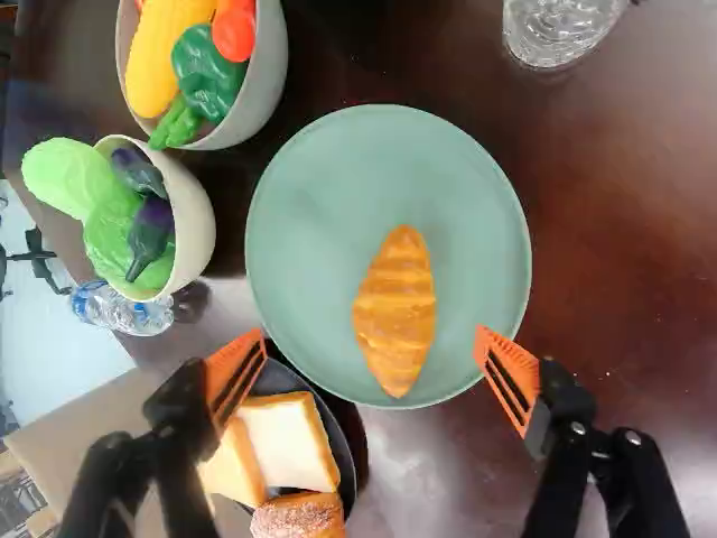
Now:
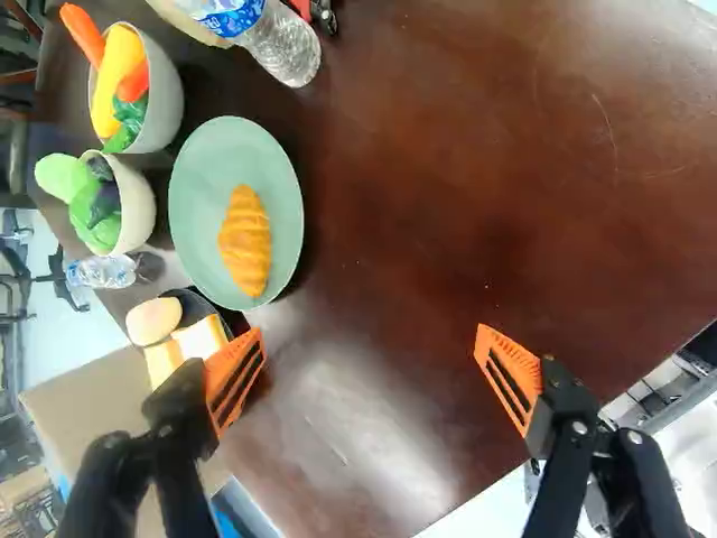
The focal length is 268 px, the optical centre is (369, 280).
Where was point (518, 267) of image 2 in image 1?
out of view
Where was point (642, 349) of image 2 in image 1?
out of view
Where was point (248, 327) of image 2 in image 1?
[358, 423]
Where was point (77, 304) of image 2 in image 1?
[59, 285]
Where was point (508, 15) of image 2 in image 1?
out of view
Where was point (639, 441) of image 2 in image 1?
on the gripper
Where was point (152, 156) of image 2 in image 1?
[211, 148]
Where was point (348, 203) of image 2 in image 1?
[612, 285]
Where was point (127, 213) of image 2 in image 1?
[182, 244]
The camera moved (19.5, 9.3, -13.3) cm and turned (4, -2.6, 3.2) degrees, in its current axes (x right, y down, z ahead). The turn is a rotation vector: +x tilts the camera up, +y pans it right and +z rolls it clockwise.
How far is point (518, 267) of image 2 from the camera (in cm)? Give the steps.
Same point in image 1: out of view, so can't triangulate
Depth by eye ~ 24.2 cm
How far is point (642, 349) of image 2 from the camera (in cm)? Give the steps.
Same point in image 1: out of view, so can't triangulate
Depth by eye ~ 21.3 cm
